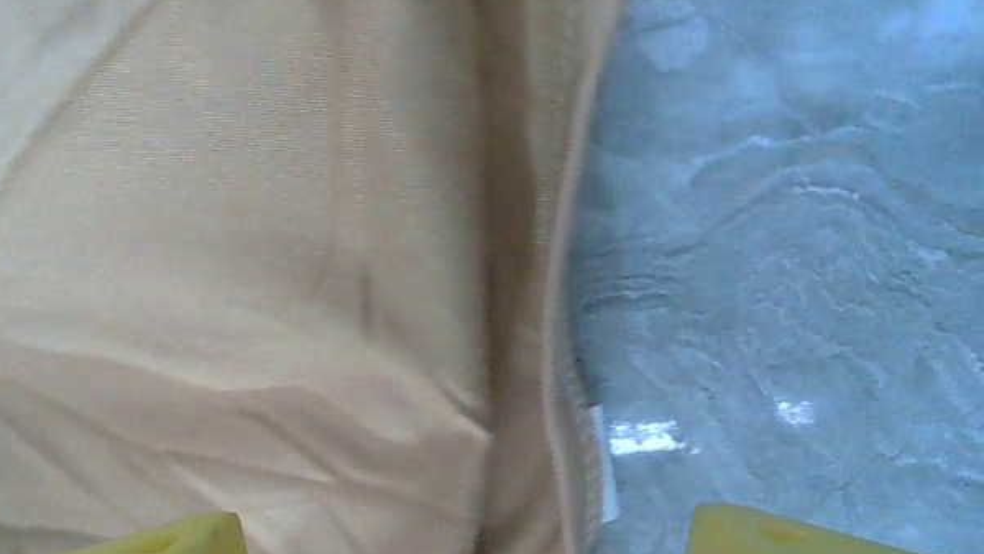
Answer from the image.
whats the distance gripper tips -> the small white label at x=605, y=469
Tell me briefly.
approx 5.2 cm
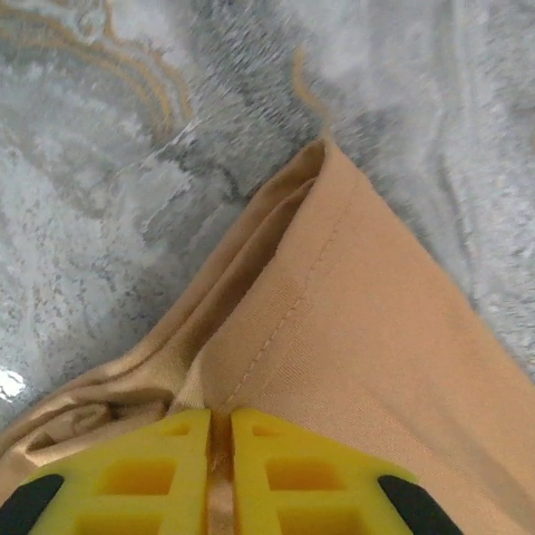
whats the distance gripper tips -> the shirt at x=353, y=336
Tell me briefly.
approx 5.1 cm
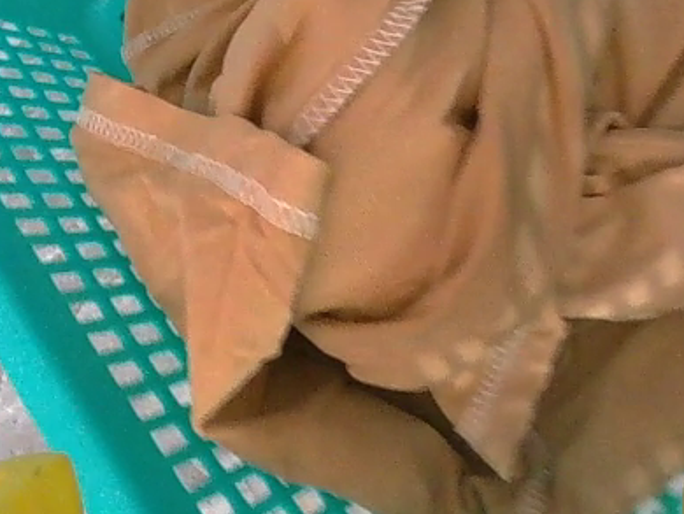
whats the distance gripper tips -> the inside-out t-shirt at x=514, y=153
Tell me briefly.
approx 9.4 cm
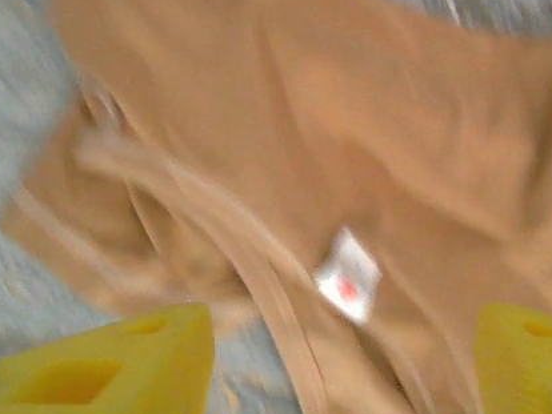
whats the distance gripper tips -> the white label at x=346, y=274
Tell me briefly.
approx 13.5 cm
